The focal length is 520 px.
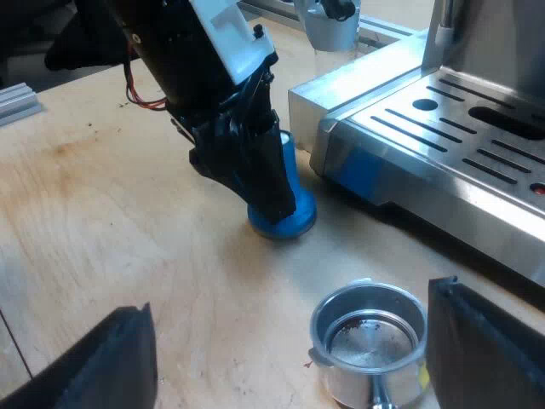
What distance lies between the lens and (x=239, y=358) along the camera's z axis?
0.973 feet

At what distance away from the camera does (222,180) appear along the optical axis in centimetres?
30.1

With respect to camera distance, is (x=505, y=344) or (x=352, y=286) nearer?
(x=505, y=344)

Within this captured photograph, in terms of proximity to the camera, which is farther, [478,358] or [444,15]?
[444,15]

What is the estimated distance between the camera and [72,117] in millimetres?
538

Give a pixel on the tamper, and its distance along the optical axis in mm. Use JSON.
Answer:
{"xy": [285, 217], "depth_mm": 356}

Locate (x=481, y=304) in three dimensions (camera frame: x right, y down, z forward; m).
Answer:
(0.036, 0.016, 0.094)

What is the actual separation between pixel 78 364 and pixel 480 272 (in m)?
0.299

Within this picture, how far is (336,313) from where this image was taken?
28.2 cm

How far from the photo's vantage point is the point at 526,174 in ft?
1.036

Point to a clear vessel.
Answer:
[328, 25]

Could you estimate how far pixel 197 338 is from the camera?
1.016 feet

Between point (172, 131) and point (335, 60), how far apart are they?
0.176 m

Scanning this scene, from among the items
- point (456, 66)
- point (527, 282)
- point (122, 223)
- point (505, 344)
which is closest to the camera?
point (505, 344)

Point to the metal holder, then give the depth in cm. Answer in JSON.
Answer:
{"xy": [370, 341], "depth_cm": 27.6}

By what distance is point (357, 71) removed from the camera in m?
0.455

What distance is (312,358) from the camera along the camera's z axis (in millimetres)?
264

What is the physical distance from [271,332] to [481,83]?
25.6cm

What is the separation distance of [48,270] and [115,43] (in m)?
1.075

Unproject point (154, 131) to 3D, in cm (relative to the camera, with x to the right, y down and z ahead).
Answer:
(-12.1, -7.9, 50.3)
